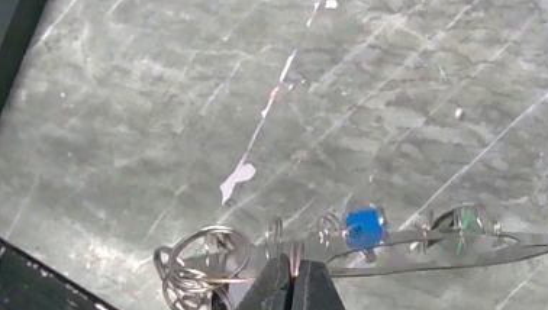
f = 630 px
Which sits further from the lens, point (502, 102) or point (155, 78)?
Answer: Point (155, 78)
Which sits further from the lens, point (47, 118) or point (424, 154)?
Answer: Point (47, 118)
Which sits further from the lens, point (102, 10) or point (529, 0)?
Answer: Point (102, 10)
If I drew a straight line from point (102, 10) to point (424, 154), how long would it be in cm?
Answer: Roughly 25.6 centimeters
